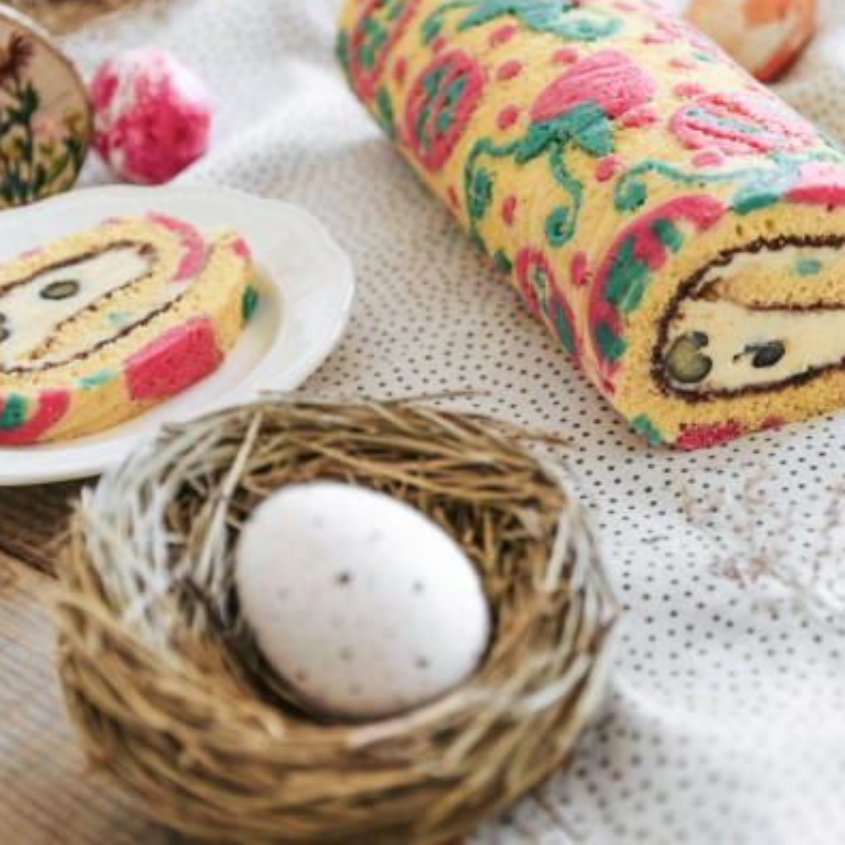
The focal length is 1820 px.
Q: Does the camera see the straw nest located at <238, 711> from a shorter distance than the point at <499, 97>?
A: yes
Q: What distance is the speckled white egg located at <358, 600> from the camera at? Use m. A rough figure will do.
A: Roughly 0.38 m from the viewpoint.
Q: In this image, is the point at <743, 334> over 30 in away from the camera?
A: no
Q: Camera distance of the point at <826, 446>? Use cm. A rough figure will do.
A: Somewhere near 50 cm.
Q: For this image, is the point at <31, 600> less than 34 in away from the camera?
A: yes
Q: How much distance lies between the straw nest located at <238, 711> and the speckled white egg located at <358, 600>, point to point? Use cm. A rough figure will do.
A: That's roughly 3 cm.
